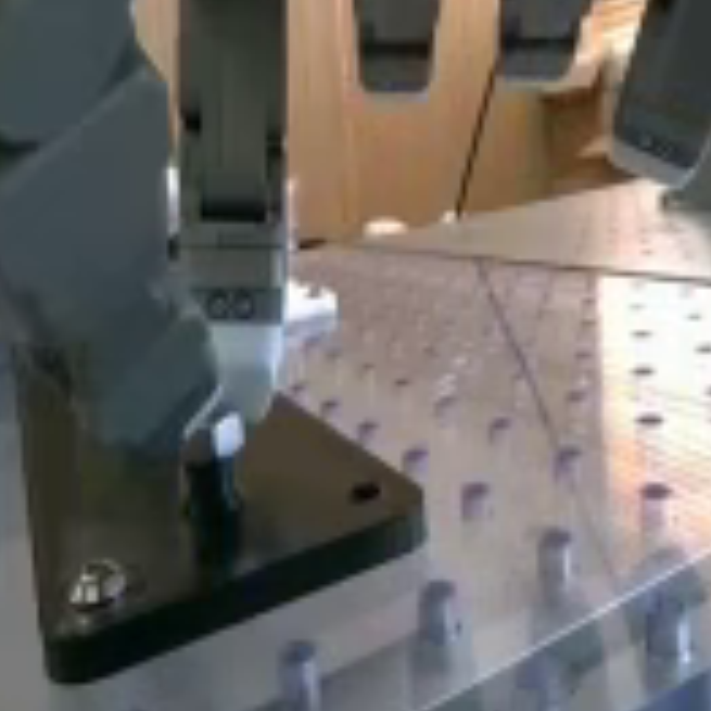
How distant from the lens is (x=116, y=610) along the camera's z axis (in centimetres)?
11.7

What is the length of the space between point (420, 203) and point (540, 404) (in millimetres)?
3002

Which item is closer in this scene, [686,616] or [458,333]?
[686,616]

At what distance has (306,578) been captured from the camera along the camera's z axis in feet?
0.418

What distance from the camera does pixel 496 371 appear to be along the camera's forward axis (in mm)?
226

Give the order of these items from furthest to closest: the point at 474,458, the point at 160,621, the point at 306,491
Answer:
the point at 474,458 > the point at 306,491 > the point at 160,621

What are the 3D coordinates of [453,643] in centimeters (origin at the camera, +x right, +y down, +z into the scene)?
(1.4, 3.2, 11.1)

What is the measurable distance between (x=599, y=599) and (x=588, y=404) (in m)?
0.081

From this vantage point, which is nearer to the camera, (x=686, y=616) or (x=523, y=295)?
(x=686, y=616)

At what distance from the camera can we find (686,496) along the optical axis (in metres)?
0.140

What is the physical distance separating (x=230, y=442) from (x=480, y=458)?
0.059m

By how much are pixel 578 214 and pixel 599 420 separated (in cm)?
40.2

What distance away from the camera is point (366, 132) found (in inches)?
117.50

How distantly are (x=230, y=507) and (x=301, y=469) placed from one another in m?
0.019

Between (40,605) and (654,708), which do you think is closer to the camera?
(654,708)

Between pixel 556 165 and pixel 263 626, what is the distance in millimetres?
3544

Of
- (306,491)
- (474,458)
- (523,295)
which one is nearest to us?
(306,491)

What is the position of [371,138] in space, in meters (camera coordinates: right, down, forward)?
(0.064, -0.661, 2.997)

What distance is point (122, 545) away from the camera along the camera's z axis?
5.37 inches

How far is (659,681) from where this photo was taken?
0.321ft

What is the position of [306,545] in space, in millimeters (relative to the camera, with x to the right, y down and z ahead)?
(-8, 24, 128)

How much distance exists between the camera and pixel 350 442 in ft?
0.546

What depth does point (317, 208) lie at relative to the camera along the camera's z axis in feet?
9.500
